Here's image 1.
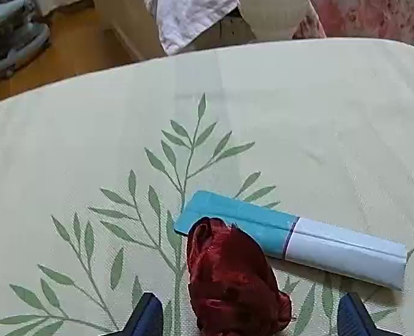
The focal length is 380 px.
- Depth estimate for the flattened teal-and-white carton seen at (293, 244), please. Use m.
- 0.134 meters
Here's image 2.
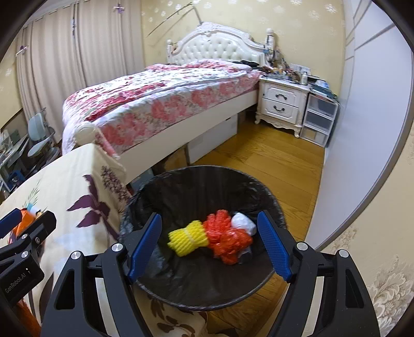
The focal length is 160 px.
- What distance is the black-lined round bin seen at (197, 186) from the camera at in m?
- 0.333 meters
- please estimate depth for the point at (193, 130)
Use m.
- 0.999 meters
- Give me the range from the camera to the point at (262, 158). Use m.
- 1.248 meters
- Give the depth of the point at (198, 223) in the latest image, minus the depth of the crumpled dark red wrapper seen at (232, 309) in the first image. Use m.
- 0.172 meters
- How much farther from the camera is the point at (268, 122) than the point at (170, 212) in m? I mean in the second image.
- 1.426 meters
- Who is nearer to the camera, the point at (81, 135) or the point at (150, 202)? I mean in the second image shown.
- the point at (150, 202)
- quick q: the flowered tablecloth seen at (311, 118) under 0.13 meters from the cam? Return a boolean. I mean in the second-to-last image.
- false
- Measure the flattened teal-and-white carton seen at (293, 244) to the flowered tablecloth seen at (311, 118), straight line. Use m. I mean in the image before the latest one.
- 0.090 meters
